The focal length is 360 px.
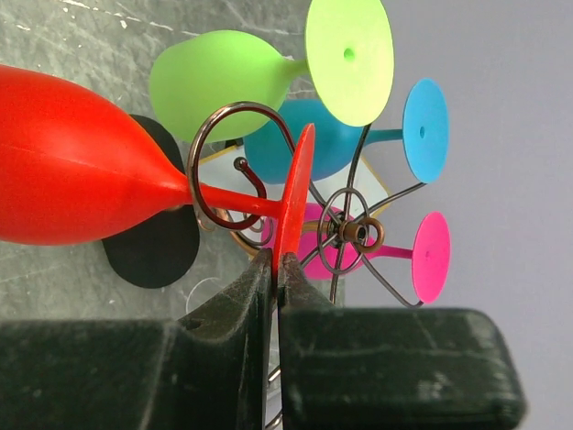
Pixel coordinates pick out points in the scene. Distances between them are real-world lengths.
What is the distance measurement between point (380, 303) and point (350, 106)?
24.47 inches

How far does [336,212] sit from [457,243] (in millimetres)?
468

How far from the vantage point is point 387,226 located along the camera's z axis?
71.4 cm

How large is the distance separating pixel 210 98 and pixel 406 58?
1.710 ft

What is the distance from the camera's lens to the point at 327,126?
306 millimetres

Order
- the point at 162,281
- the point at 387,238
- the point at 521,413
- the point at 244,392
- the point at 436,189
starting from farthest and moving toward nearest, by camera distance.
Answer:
the point at 387,238, the point at 436,189, the point at 162,281, the point at 244,392, the point at 521,413

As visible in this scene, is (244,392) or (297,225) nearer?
(244,392)

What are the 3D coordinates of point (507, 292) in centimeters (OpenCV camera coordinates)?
(35.5, 12.5, 56.8)

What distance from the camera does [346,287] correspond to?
804 millimetres

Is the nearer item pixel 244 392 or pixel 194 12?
pixel 244 392

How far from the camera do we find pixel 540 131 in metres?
0.516

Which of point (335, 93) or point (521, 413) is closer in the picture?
point (521, 413)

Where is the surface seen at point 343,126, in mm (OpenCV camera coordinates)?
(48, -75, 305)

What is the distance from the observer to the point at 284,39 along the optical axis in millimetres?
608

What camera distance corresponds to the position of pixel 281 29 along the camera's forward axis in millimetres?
600

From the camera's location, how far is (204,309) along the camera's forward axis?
9.1 cm

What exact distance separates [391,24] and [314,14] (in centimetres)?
57.8

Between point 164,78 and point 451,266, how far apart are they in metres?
0.560

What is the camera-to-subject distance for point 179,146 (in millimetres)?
487

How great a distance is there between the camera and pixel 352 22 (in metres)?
0.190

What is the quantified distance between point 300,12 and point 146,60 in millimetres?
314

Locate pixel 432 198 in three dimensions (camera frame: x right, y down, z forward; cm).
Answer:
(26.2, -3.0, 64.2)

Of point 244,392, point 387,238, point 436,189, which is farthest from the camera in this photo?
point 387,238
